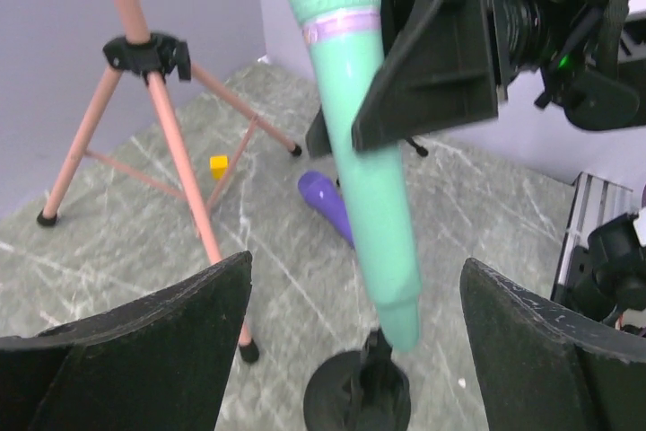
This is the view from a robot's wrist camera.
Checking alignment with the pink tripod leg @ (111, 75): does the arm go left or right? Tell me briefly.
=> Looks like left.
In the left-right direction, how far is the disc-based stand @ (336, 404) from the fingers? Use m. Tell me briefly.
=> Best guess: 0.030 m to the left.
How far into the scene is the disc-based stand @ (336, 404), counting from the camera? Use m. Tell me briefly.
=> Estimated at 0.404 m.
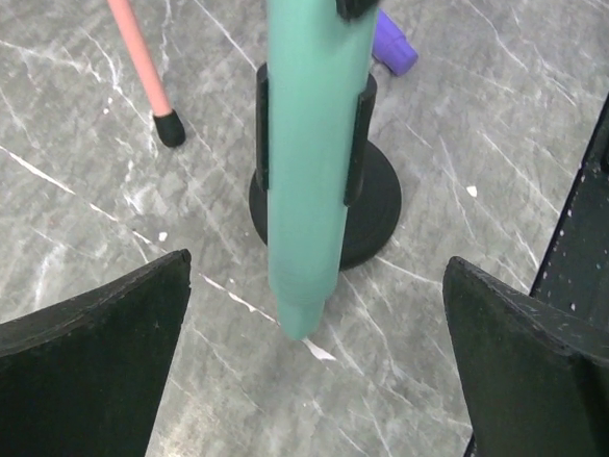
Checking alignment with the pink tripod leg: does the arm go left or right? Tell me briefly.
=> Looks like left.
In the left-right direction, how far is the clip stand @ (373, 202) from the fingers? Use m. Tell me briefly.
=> Best guess: 0.034 m to the right.
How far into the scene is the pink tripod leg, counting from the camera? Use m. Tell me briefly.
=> Estimated at 0.342 m.
